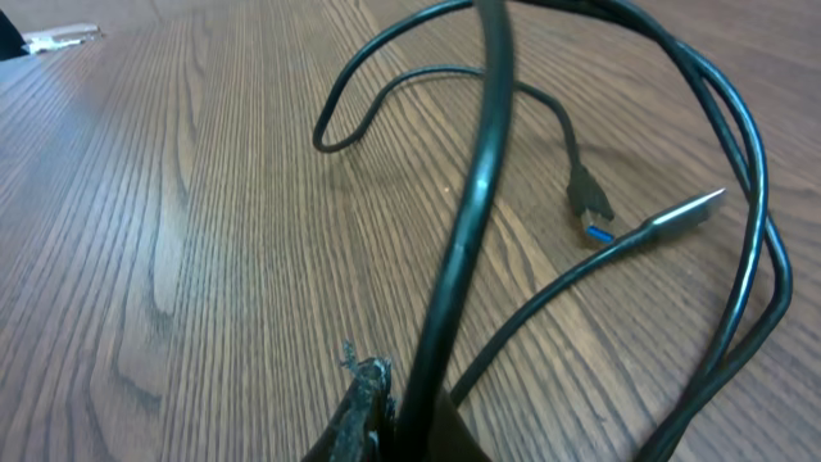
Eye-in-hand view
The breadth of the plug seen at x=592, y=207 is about 18 mm.
